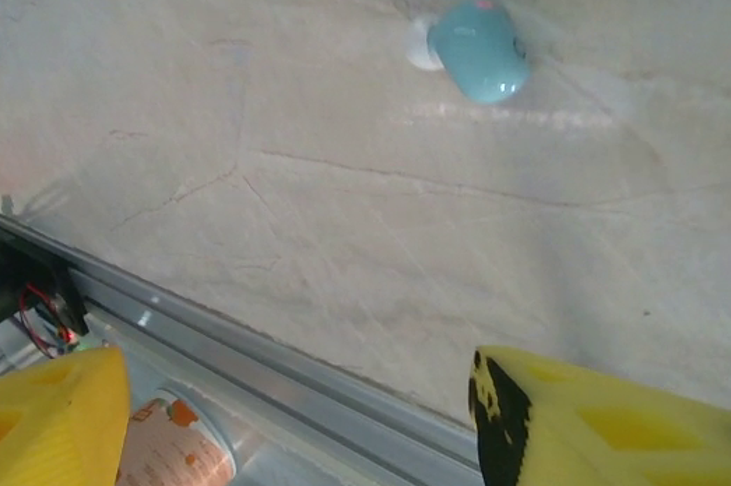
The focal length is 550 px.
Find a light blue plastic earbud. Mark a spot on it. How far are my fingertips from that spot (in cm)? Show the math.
Where the fingertips would meet: pixel (297, 375), depth ≈ 9.3 cm
Light blue plastic earbud: pixel (480, 49), depth ≈ 10.6 cm
Forward = object depth - fingertip depth = 10.6 - 9.3 = 1.3 cm
Right of the fingertips ≈ 3.6 cm
Down from the fingertips ≈ -5.8 cm
Straight-line distance = √(forward² + right² + down²) = √(1.3² + 3.6² + (-5.8)²) = 6.9 cm
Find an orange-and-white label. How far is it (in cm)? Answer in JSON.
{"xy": [176, 461], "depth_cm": 31.2}
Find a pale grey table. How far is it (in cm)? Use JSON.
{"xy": [269, 111], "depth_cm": 17.3}
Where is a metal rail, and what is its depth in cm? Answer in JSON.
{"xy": [264, 358], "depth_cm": 25.4}
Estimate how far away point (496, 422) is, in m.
0.081
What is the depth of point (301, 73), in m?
0.157
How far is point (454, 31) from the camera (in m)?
0.108
